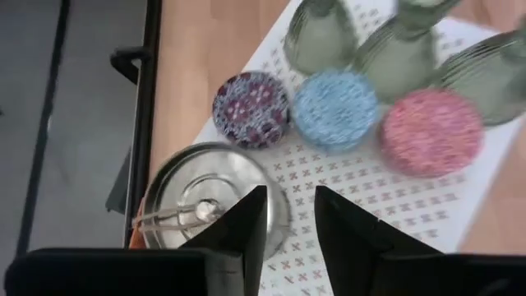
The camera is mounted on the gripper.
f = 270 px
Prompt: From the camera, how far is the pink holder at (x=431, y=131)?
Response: It's 18.1 centimeters away.

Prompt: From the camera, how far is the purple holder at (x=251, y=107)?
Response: It's 20.7 centimeters away.

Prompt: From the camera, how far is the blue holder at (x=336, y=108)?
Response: It's 19.7 centimeters away.

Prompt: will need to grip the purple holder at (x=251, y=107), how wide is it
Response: I'd put it at 6.2 centimeters.

